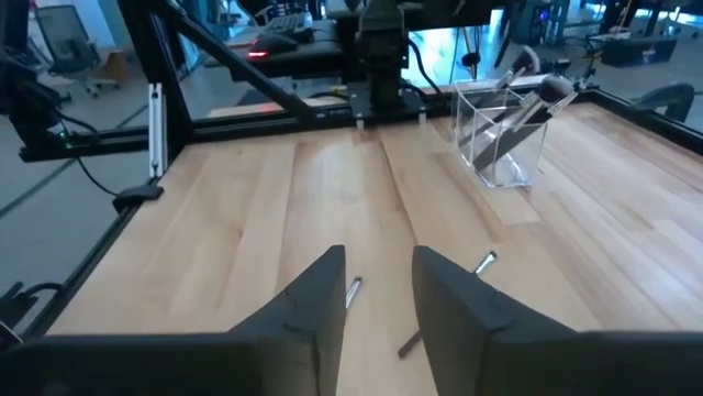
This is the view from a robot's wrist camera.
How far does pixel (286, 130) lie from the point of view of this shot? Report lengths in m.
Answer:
0.614 m.
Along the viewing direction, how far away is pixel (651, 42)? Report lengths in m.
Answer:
3.332 m.
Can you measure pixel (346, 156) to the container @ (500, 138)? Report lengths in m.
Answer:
0.213 m.
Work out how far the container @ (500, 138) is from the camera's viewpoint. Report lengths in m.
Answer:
0.407 m.
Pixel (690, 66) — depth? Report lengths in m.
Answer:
3.193 m.
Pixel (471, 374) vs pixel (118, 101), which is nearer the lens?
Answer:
Pixel (471, 374).
